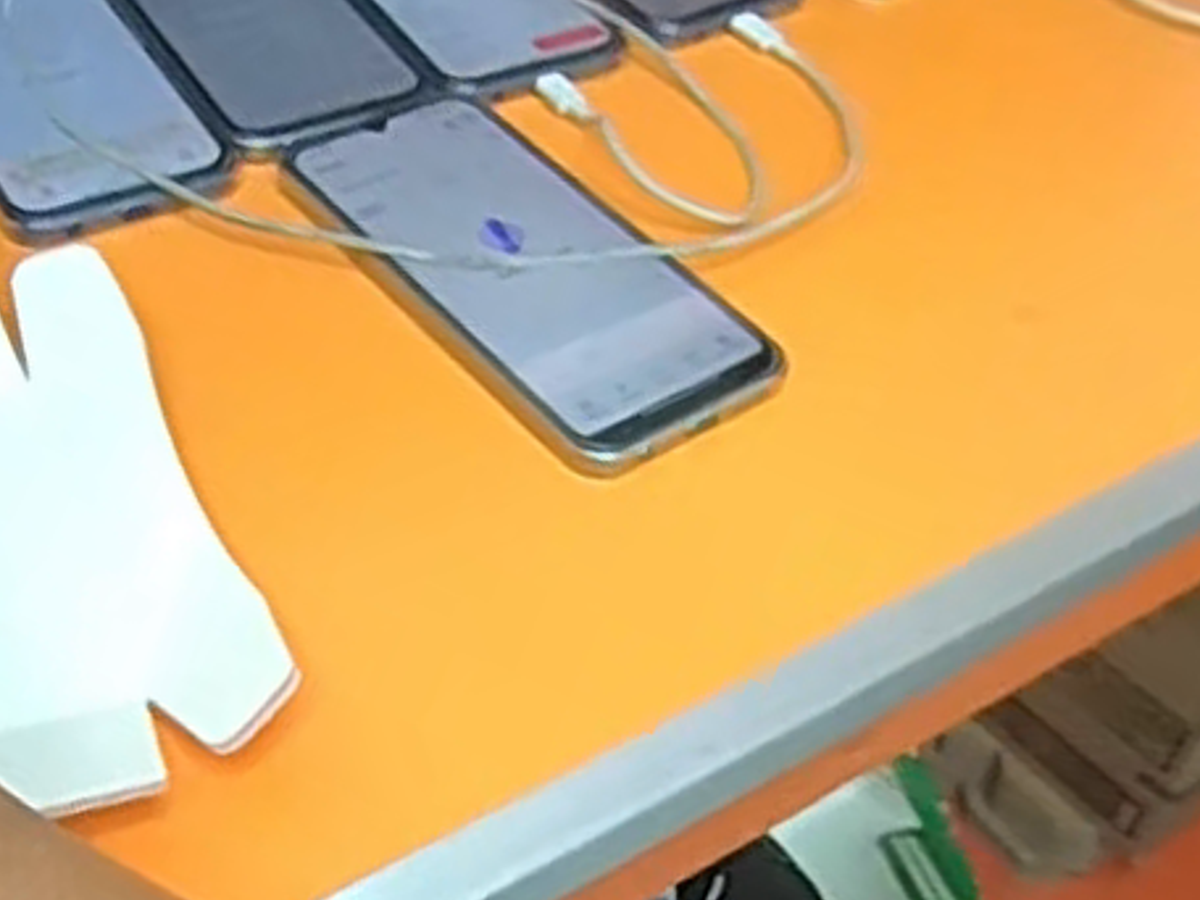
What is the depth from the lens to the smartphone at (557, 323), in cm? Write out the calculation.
Opposite edges: (357, 129), (693, 433)
Actual size across the line of sight ≈ 14.3 cm
Size in pixels = √((693 - 357)² + (433 - 129)²) = 453 px
Focal length ≈ 1680 px
Distance from the camera = focal length × actual size / size in pixels = 1680 × 14.3 / 453 = 53.0 cm
